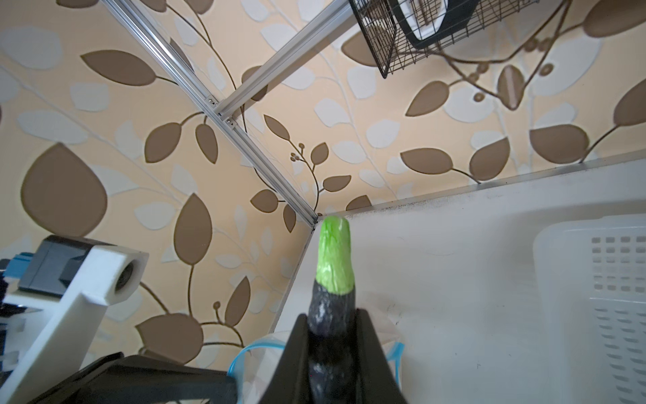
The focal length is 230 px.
Q1. How far from the camera would you say the dark purple eggplant at column 332, row 307 is? In millimetres, please.
A1. I'd say 81 mm.

Q2. Seen from the camera, which is farther off, point column 199, row 225 or the white perforated basket at column 594, row 280?
A2. Point column 199, row 225 is farther.

Q3. How far does point column 428, row 190 lie from the point of view of this shot? In millimetres, please.
A3. Looks like 577 mm.

